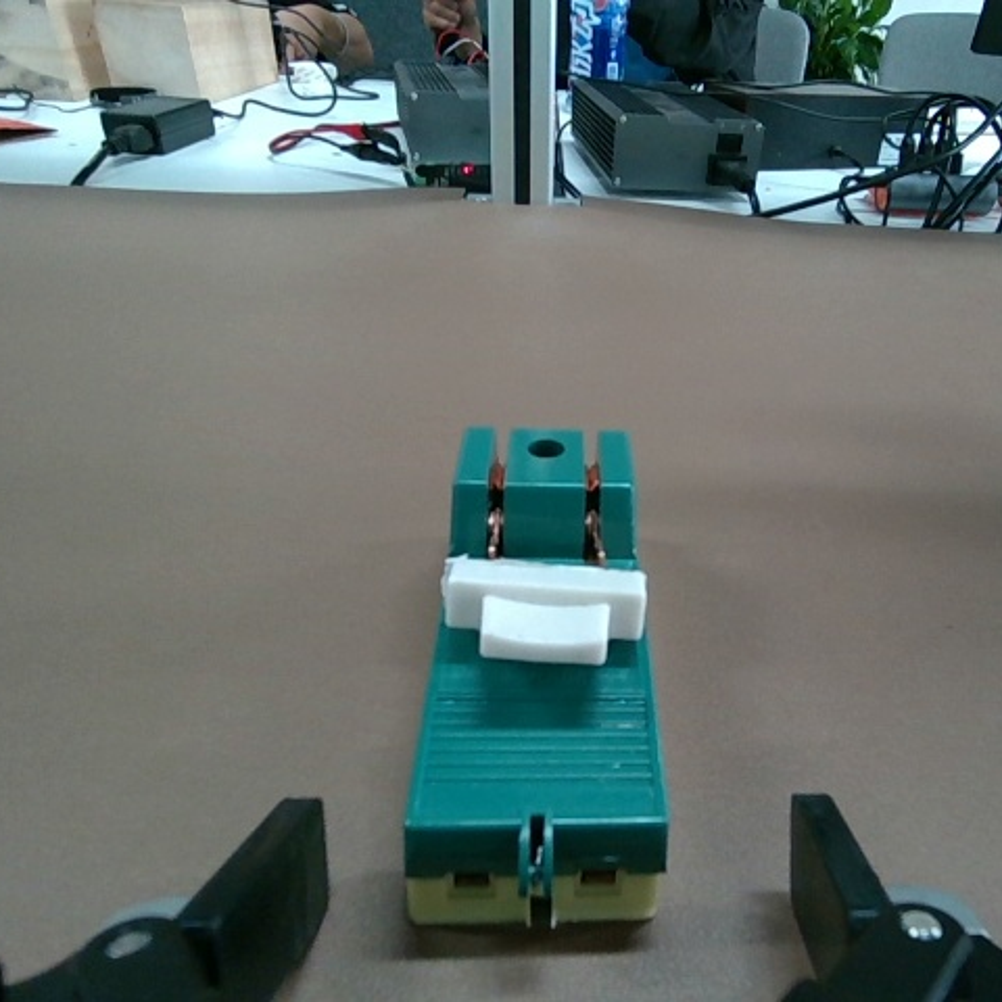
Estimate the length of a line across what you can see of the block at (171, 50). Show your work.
Real size ≈ 18.9 cm
Opposite edges: (103, 50), (274, 50)
Size in the image = 274 − 103 = 171 px
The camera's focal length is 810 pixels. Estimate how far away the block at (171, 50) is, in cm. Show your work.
Depth = focal length × real size ÷ size in the image = 810 × 18.9 ÷ 171 = 89.5 cm
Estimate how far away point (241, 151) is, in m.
0.671
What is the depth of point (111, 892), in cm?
14.1
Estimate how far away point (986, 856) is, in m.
0.156
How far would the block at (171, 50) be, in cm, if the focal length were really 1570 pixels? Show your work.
Depth = focal length × real size ÷ size in the image = 1570 × 18.9 ÷ 171 = 173.5 cm
